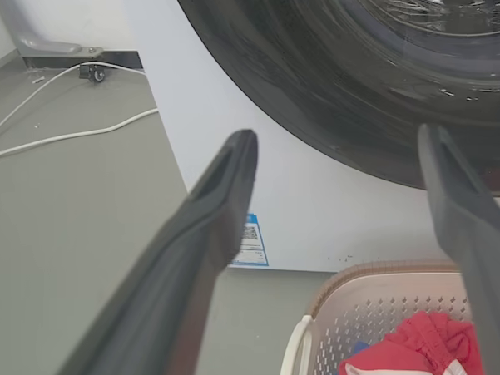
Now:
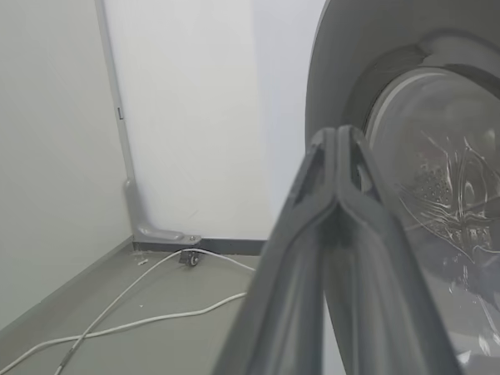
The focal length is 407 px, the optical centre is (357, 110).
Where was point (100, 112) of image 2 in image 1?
out of view
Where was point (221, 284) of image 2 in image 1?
[131, 100]
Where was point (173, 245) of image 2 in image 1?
[70, 59]
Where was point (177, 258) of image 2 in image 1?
[76, 72]
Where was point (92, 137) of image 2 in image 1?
out of view
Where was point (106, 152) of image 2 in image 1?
out of view
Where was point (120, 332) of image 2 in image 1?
[9, 156]
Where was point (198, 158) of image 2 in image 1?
out of view
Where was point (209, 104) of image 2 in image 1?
out of view
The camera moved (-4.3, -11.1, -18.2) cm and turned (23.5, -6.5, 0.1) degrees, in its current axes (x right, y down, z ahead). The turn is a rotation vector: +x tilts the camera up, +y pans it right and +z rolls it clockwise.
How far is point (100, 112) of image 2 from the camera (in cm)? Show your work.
Same point in image 1: out of view, so can't triangulate
Depth ≈ 112.7 cm
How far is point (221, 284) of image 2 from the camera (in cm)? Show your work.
Same point in image 1: (131, 100)
Lens distortion: small
Corrected for the turn = (131, 100) rotated by (-23.5, 6.5, -0.1) degrees = (174, 271)
Disparity in x = 174 - 221 = -47 px
Pixels from centre = 174 - 357 = -183 px
Depth = (focal length × move right - pixels from centre × move ahead) / disparity = (407 × (-4.3) - (-183) × (-18.2)) / (-47) = (-1750.1 - 3330.6) / (-47) = -5080.7 / (-47) = 108.1 cm
